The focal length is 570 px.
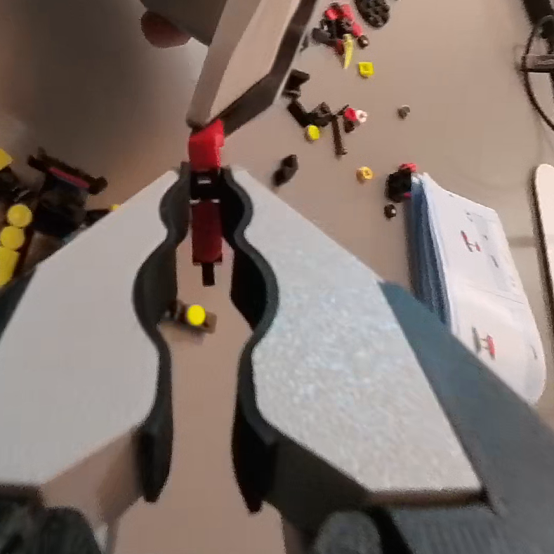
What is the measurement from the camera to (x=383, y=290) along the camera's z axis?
96mm

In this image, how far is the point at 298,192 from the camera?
29.6 cm

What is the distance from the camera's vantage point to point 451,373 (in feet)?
0.274

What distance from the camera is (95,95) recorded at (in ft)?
0.735

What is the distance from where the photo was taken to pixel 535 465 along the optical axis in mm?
73

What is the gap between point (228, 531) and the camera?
23.2 centimetres

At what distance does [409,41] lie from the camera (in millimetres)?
402

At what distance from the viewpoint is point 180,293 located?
0.236 meters
